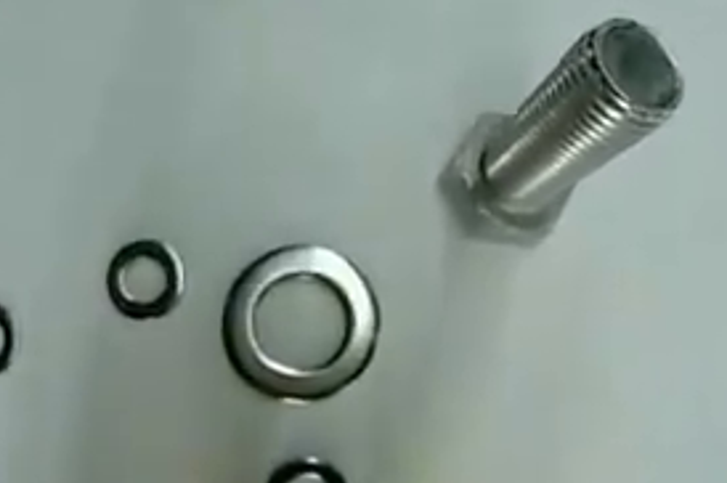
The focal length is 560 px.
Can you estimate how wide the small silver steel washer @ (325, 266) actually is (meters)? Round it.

Somewhere near 0.04 m.

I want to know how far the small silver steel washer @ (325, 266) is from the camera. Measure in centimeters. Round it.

About 13 cm from the camera.

